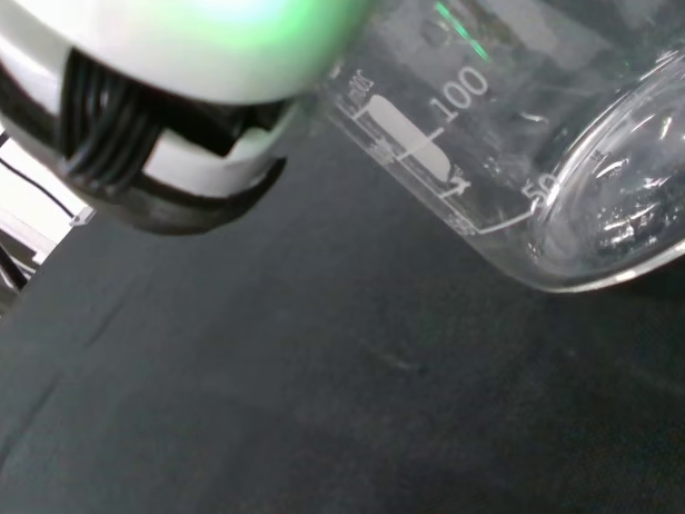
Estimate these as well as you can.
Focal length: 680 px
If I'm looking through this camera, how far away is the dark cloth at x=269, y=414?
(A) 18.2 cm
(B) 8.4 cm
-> (A)
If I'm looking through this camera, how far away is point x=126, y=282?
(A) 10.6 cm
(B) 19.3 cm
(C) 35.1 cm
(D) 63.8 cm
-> (C)
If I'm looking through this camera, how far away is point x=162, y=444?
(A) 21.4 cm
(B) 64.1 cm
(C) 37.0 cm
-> (A)
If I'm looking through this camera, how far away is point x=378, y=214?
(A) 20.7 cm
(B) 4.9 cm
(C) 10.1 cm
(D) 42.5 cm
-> (A)
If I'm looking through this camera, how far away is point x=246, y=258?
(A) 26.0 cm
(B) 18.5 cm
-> (A)
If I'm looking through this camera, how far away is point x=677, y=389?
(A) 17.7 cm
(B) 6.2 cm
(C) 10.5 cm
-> (C)
